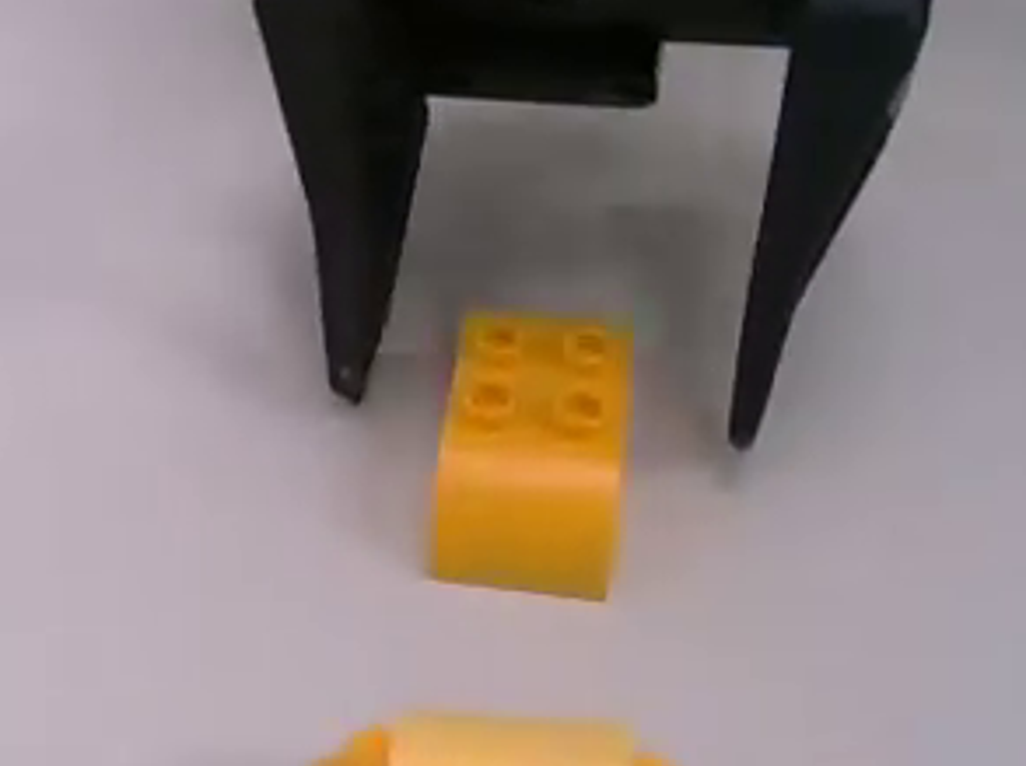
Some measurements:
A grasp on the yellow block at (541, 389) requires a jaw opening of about 0.03 meters.
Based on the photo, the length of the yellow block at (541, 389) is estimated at 0.05 meters.
